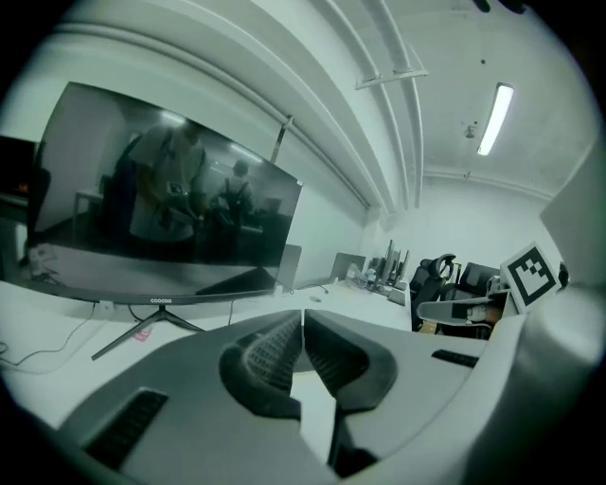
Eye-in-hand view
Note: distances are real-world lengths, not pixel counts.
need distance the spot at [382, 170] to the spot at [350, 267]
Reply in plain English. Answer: The direct distance between the spot at [382, 170] and the spot at [350, 267] works out to 1288 mm.
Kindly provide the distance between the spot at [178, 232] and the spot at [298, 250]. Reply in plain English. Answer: The estimated distance from the spot at [298, 250] to the spot at [178, 232] is 531 mm.
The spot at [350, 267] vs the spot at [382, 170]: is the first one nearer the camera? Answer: yes
